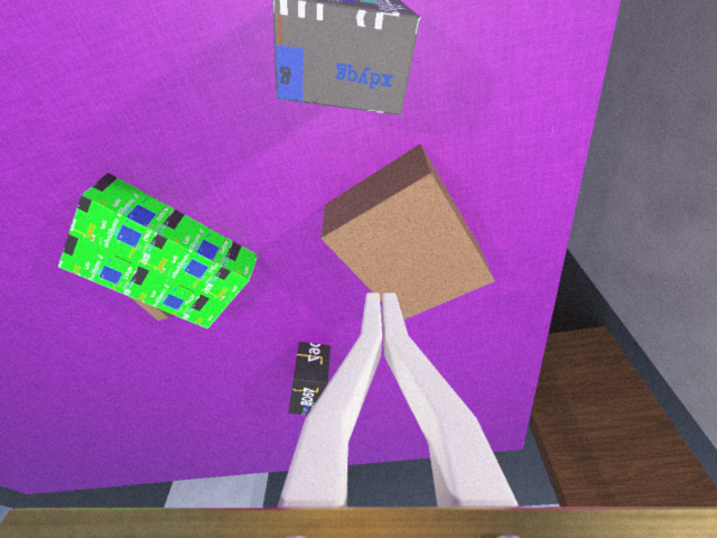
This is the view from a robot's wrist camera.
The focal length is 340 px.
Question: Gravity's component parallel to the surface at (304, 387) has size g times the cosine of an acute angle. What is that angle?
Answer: Approx. 90 deg

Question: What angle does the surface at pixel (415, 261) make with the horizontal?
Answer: Approx. 0 deg

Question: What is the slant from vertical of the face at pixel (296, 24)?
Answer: Approx. 90 deg

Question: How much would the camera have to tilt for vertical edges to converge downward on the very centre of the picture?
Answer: Approx. 42 deg

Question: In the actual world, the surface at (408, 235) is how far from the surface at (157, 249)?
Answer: Approx. 215 mm

